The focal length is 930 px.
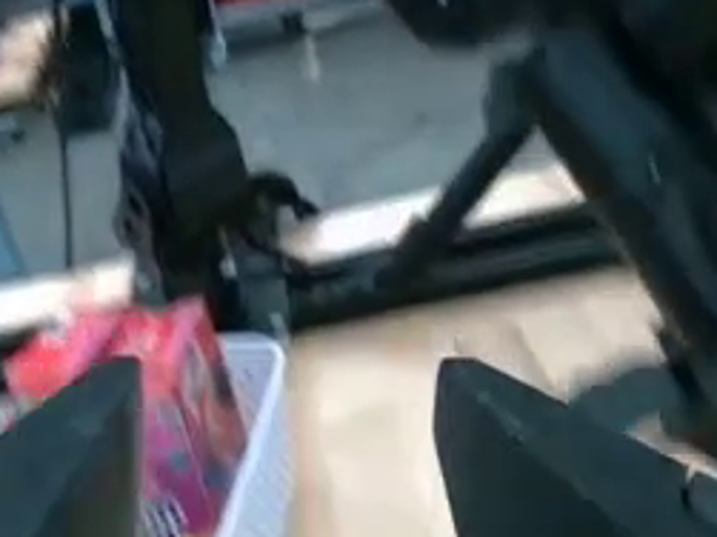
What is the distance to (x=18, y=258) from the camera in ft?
9.063

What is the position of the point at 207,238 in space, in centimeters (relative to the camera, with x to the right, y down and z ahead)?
(-11.0, -2.1, 65.2)

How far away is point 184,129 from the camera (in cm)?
59.2

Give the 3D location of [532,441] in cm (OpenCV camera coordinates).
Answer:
(1.5, 1.5, 8.5)

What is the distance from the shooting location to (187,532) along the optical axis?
39.9 centimetres

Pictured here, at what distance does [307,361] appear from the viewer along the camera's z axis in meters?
0.654

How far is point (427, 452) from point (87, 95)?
1883 mm

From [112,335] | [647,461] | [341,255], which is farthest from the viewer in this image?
[341,255]

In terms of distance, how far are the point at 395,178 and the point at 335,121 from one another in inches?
26.81

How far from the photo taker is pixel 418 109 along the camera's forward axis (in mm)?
3649

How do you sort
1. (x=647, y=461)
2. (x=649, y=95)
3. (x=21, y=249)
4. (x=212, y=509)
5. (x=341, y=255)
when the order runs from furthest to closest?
(x=21, y=249), (x=341, y=255), (x=212, y=509), (x=649, y=95), (x=647, y=461)

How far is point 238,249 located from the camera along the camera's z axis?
27.45 inches

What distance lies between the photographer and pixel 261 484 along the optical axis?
45.4 cm

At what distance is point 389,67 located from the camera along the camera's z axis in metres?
4.207

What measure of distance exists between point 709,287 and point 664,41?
8.0 cm

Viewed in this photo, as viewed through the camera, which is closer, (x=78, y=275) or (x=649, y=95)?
(x=649, y=95)

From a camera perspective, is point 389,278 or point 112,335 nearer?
point 112,335

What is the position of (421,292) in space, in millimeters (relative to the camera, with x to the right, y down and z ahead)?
(42, 17, 686)

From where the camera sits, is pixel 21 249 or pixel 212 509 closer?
pixel 212 509

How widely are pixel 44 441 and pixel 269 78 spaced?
443.5cm

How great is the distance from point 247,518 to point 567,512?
36.5 centimetres

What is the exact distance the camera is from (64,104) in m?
2.010

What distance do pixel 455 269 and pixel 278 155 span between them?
282.3cm
